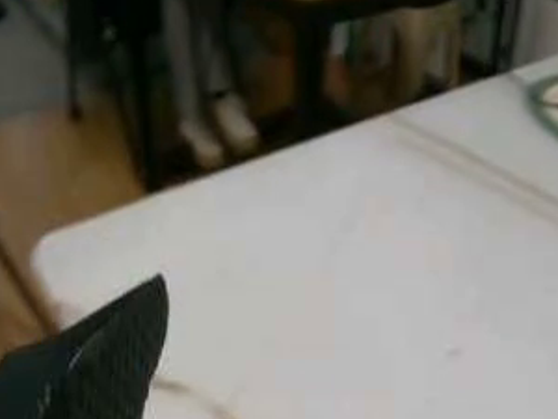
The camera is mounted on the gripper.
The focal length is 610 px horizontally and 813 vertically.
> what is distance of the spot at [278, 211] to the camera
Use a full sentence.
As far as I can tell, the spot at [278, 211] is 56 cm from the camera.
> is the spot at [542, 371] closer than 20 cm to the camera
no
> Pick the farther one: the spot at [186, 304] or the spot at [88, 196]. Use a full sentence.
Of the spot at [186, 304] and the spot at [88, 196], the one sitting further away is the spot at [88, 196].
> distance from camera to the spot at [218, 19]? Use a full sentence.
The distance from the camera to the spot at [218, 19] is 200 cm.
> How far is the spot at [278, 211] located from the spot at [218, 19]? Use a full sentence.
The 3D distance between the spot at [278, 211] and the spot at [218, 19] comes to 151 cm.
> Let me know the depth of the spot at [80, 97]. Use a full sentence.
From the viewpoint of this photo, the spot at [80, 97] is 266 cm away.
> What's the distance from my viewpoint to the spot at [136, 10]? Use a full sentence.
The z-distance from the camera to the spot at [136, 10] is 196 cm.
